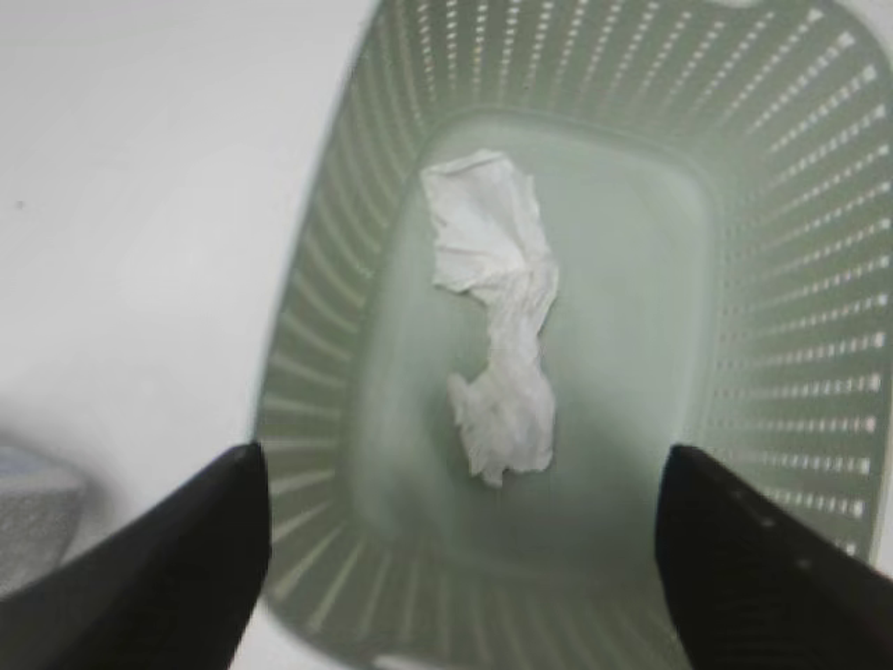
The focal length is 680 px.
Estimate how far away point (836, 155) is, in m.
0.223
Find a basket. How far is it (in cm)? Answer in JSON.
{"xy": [702, 143], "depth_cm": 26.4}
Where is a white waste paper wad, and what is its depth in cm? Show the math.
Pixel: (491, 247)
Edge pixels: (480, 151), (521, 472)
Span in pixels = sqrt((521 - 480)^2 + (472 - 151)^2) = 324 px
Actual span ≈ 12.2 cm
Depth = focal length * actual span / span in pixels = 680 * 12.2 / 324 = 25.6 cm
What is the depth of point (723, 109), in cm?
24.7
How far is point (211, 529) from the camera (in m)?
0.095
